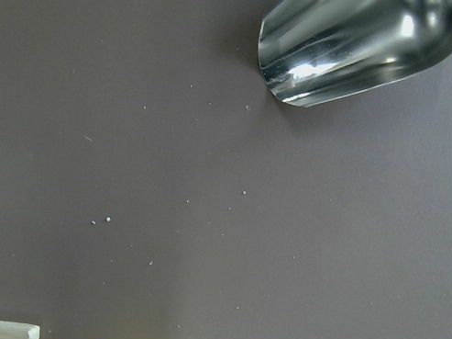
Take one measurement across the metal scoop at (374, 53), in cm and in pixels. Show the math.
True size ≈ 13.4 cm
Opposite edges: (258, 53), (451, 53)
Size in pixels = 451 - 258 = 193 px
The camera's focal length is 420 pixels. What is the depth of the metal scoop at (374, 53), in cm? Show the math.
Depth = focal length × true size / size in pixels = 420 × 13.4 / 193 = 29.2 cm
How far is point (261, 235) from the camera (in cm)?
32.7
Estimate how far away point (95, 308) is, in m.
0.324
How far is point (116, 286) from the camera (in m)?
0.324
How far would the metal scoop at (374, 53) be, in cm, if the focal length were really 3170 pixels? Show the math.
Depth = focal length × true size / size in pixels = 3170 × 13.4 / 193 = 220.1 cm
